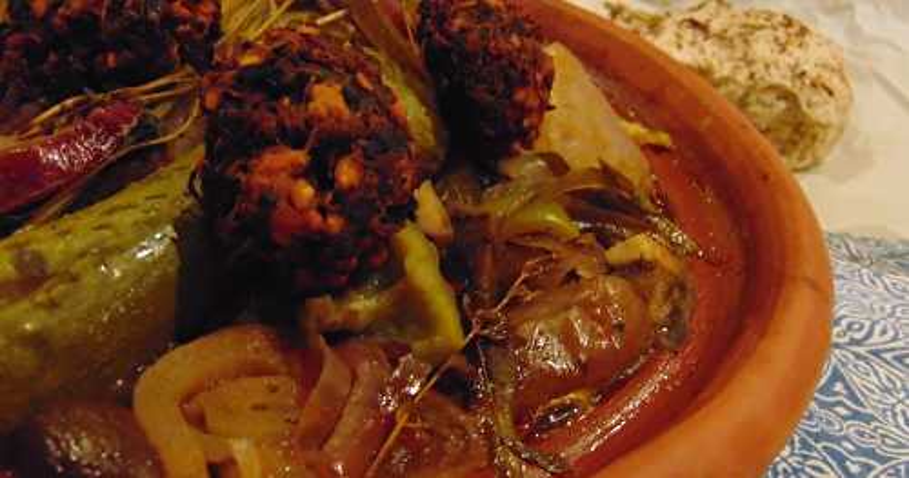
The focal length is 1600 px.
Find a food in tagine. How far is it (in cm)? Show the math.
Location: (306, 159)
Opposite edges: (275, 29), (337, 289)
Span in pixels = √((337 - 275)² + (289 - 29)²) = 267 px
Physical span ≈ 6.0 cm
Distance from the camera = focal length · physical span / span in pixels = 1600 · 6.0 / 267 = 36.0 cm
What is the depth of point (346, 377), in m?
0.371
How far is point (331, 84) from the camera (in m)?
0.363
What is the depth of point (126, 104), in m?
0.408
